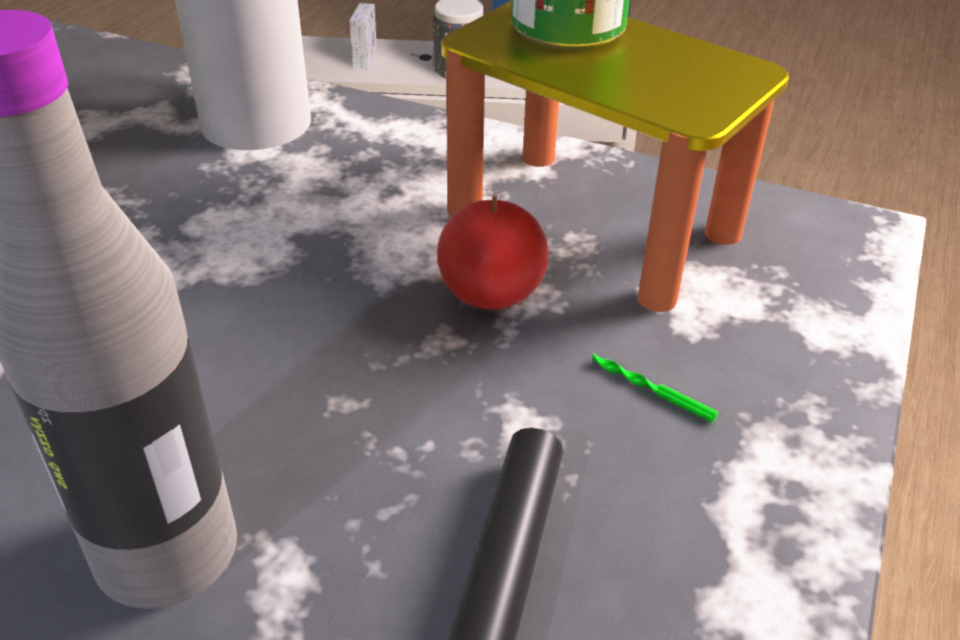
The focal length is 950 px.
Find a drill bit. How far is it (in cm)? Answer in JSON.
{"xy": [659, 390], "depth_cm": 47.6}
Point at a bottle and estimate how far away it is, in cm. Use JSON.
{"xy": [100, 349], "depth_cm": 29.7}
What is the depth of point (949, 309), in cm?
196.1
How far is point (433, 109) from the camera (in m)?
0.698
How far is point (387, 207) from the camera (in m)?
0.603
